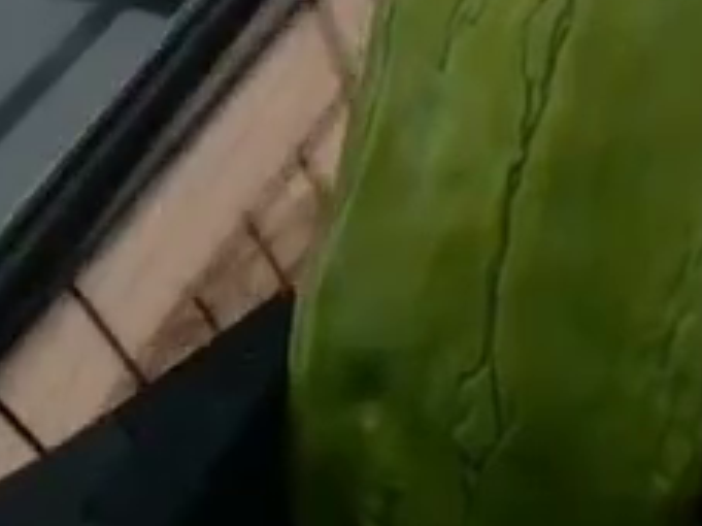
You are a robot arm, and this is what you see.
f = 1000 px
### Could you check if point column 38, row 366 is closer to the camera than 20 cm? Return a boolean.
False

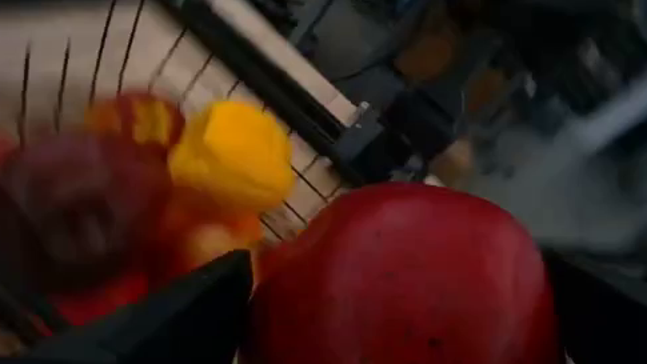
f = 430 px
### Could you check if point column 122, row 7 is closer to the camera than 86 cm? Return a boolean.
True

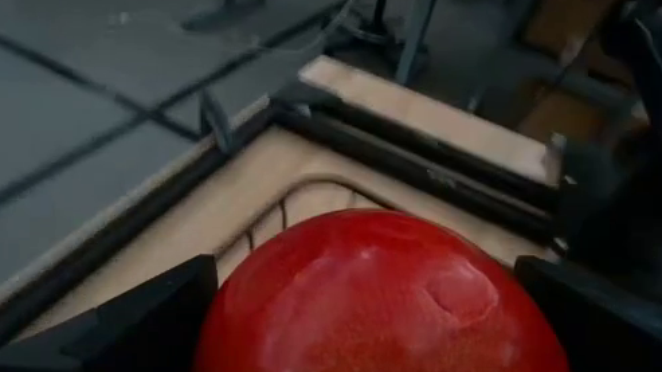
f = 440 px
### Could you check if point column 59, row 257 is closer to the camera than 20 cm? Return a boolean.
False

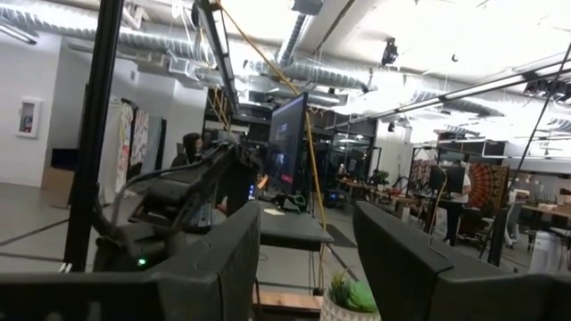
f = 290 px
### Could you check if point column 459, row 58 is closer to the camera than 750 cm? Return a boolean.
True

